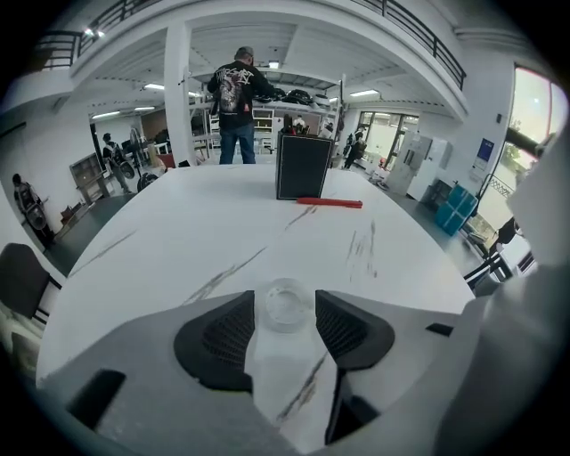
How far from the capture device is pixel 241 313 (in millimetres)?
75

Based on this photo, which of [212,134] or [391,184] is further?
[391,184]

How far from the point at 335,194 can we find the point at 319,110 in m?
1.909

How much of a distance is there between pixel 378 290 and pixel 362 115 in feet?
18.638

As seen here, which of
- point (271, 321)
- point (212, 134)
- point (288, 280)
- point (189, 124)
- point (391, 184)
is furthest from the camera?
point (391, 184)

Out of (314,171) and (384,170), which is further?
(384,170)

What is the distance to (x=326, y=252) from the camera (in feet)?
0.539

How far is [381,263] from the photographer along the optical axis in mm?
156

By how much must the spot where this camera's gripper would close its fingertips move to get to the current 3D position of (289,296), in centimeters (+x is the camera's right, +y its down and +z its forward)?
(-0.3, 1.3, 0.9)

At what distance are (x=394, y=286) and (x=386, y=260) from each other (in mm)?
41

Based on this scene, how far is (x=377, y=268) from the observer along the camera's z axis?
148mm

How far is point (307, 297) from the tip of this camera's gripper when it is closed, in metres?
0.022

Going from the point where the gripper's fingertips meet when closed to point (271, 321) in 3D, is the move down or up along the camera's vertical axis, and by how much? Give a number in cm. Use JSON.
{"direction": "down", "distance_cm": 2.7}

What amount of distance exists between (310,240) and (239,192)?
0.584 ft

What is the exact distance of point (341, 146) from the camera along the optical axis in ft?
13.869

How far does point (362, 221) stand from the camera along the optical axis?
226 mm

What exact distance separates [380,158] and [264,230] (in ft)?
18.212

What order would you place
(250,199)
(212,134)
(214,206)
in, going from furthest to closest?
(212,134) > (250,199) > (214,206)

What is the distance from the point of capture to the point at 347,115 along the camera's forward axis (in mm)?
3650

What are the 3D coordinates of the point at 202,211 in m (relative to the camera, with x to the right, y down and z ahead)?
(-0.139, -0.025, 0.207)

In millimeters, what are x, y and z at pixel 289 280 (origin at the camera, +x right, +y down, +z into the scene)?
(4, 56, 131)

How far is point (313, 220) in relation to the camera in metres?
0.213

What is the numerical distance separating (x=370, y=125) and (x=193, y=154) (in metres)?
5.246

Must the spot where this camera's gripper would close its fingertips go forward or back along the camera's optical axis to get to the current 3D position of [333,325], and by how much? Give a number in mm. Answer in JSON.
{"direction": "back", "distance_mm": 42}

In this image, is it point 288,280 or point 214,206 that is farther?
point 214,206

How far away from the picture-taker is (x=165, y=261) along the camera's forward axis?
12.8 centimetres

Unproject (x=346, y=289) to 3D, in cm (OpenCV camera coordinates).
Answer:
(6.5, 6.6, 12.7)
